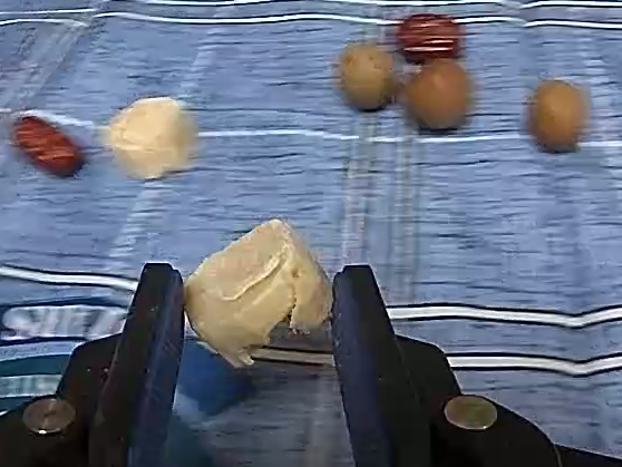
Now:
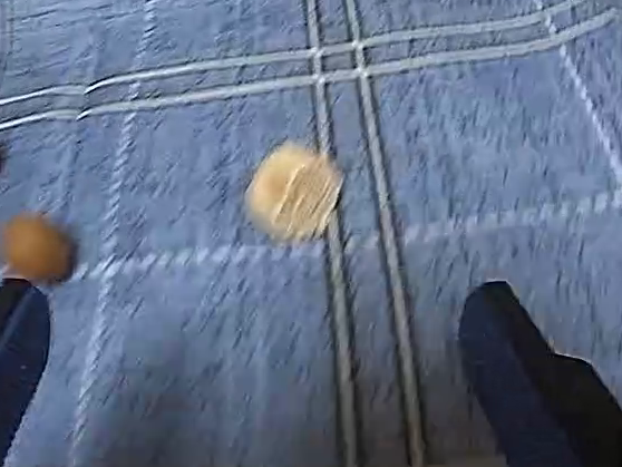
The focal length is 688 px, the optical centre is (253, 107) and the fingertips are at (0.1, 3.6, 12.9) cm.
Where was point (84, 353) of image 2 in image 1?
[620, 210]
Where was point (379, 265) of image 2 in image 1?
out of view
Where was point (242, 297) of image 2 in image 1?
out of view
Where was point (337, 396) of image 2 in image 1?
out of view
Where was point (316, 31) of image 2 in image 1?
out of view
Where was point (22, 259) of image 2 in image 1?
[558, 127]
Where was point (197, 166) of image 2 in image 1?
out of view
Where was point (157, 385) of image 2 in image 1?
out of view
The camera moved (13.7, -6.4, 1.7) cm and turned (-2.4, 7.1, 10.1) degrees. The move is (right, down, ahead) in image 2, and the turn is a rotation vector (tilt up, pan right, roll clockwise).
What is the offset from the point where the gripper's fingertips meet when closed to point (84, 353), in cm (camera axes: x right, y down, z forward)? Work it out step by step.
In image 1: (620, 210)
Lens distortion: too large to triangulate
Estimated depth ≈ 18.1 cm
Right of the camera ≈ -4.8 cm
Down from the camera ≈ 6.9 cm
From the fingertips = (right, down, depth) − fingertips = (-4.8, 6.9, 18.1) − (0.1, 3.6, 12.9) = (-4.9, 3.3, 5.2) cm
If I closed now, would that point be between the fingertips? no
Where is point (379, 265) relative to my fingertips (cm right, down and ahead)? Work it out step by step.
In image 1: out of view, so can't triangulate
Estimated depth ≈ 18.4 cm
Right of the camera ≈ 3.5 cm
Down from the camera ≈ 4.4 cm
From the fingertips = (right, down, depth) − fingertips = (3.5, 4.4, 18.4) − (0.1, 3.6, 12.9) = (3.4, 0.8, 5.5) cm
If I closed now, would that point be between the fingertips? no
